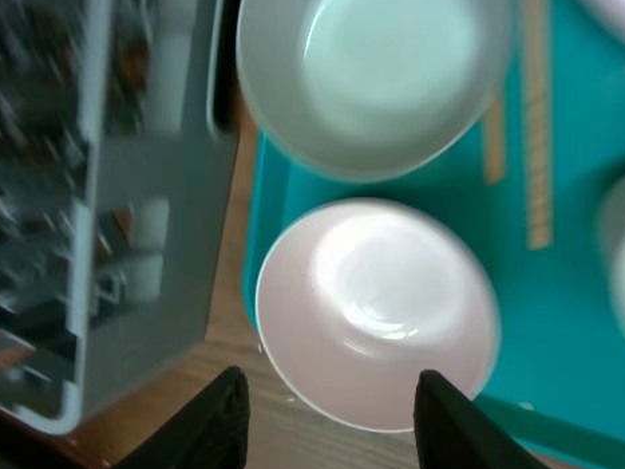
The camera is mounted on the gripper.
> What translation, sideways and vertical only, points the jaws at the teal tray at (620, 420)? Roughly is fine.
You'd go 6 inches right and 5 inches down.
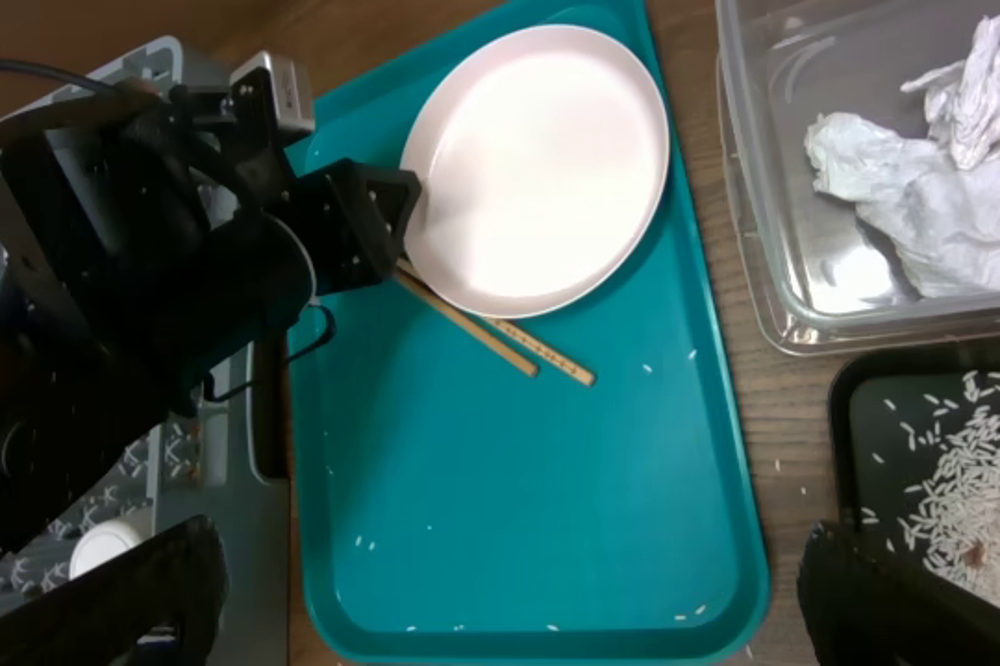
> What translation, sideways and vertical only, points the jaws at the white napkin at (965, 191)? Roughly is fine.
You'd go 8 inches right and 1 inch up.
